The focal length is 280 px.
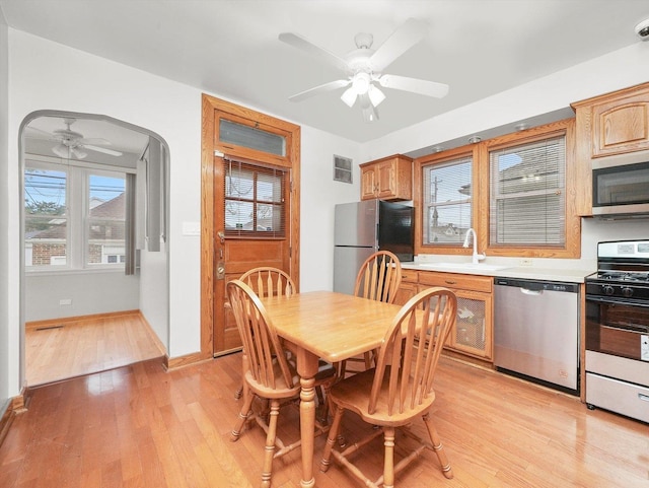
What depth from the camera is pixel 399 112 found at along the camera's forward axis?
321 cm

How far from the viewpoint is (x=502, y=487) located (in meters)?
1.32

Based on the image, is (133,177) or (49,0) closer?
(49,0)

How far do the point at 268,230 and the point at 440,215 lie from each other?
221 cm

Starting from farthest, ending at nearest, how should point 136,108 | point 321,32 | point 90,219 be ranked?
point 90,219 > point 136,108 > point 321,32

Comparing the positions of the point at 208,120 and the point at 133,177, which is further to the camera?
the point at 133,177

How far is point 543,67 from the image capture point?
93.8 inches

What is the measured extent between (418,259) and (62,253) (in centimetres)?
509

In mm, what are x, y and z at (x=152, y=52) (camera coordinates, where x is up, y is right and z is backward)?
(1501, -1346, -2199)

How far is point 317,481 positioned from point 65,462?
133 centimetres

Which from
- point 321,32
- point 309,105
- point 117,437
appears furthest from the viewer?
point 309,105

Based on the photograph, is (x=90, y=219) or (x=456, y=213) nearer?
(x=456, y=213)

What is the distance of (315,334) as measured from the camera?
1.28m

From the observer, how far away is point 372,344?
118cm

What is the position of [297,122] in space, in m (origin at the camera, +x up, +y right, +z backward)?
(1.51, -0.33, -3.49)

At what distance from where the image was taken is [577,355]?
6.72 ft

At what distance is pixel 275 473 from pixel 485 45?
309cm

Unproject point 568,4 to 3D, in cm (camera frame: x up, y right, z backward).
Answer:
(149, 152, -174)

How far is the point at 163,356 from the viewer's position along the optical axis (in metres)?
2.77

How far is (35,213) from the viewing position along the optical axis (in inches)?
155

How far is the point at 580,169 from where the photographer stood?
227 centimetres

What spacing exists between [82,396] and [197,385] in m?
0.80

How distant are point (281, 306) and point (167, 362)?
59.9 inches
